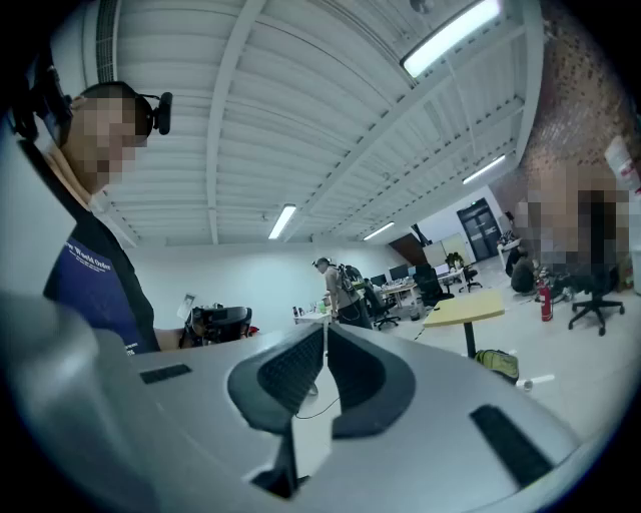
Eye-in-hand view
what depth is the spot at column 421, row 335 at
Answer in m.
Looking through the camera, the spot at column 421, row 335 is about 2.11 meters away.

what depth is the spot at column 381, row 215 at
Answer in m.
Looking through the camera, the spot at column 381, row 215 is about 4.47 meters away.

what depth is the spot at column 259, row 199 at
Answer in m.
Looking through the camera, the spot at column 259, row 199 is about 2.50 meters away.

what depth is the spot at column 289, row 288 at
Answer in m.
Looking through the camera, the spot at column 289, row 288 is about 3.77 meters away.

